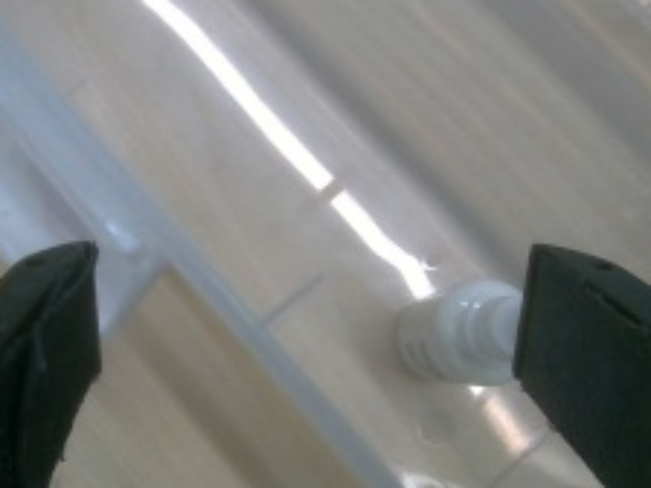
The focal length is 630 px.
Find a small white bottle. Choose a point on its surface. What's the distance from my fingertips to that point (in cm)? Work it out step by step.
Where the fingertips would meet: at (298, 274), depth ≈ 11.2 cm
Small white bottle: at (457, 332), depth ≈ 17.4 cm
Forward = object depth - fingertip depth = 17.4 - 11.2 = 6.2 cm
Right of the fingertips ≈ 4.9 cm
Down from the fingertips ≈ 2.0 cm
Straight-line distance = √(forward² + right² + down²) = √(6.2² + 4.9² + 2.0²) = 8.2 cm
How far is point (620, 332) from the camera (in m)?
0.08
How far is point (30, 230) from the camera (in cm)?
18.1
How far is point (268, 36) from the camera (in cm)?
25.2
